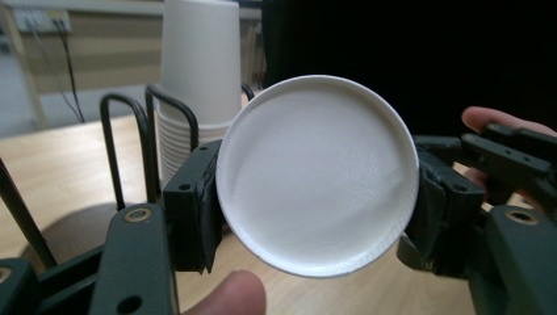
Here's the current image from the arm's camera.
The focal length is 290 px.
Looking through the camera, the spot at pixel (494, 247) is about 6.1cm away.
Looking through the camera, the spot at pixel (109, 54) is about 133.7cm away.
Looking through the camera, the spot at pixel (178, 166) is about 24.5cm away.
Looking through the camera, the spot at pixel (548, 189) is about 16.1cm away.
Looking through the camera, the spot at pixel (13, 96) is about 165.1cm away.
Looking through the camera, the spot at pixel (313, 120) is about 9.2cm away.
